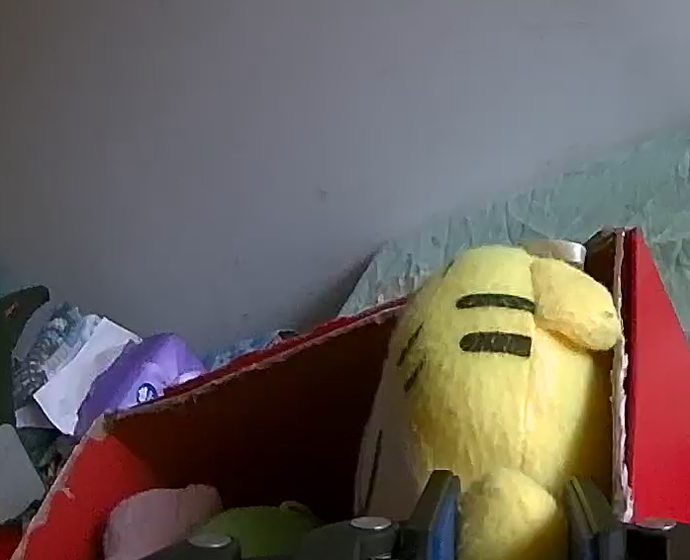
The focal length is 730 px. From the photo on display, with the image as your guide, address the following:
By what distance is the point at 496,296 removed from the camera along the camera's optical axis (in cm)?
18.0

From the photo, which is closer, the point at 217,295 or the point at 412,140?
the point at 412,140

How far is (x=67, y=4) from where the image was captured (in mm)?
717

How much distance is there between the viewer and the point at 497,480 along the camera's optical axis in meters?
0.128

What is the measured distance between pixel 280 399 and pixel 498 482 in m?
0.200

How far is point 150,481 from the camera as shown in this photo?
38.7cm

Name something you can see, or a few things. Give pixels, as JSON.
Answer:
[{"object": "red box", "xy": [667, 382]}]

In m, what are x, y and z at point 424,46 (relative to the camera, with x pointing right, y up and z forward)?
(0.062, 0.202, 0.619)

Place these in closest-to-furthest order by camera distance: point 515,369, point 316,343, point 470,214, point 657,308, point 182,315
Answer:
point 515,369 < point 657,308 < point 316,343 < point 470,214 < point 182,315

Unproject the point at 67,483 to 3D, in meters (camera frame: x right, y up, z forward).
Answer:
(-0.143, -0.097, 0.345)

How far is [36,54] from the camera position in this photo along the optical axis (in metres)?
0.767

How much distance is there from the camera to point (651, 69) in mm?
557

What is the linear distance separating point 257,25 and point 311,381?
454mm

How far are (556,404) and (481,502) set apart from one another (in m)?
0.038

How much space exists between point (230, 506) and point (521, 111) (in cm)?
41.6

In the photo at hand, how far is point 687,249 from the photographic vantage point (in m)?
0.423

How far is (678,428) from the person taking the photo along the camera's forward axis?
194 mm

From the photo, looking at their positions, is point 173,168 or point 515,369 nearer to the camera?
point 515,369
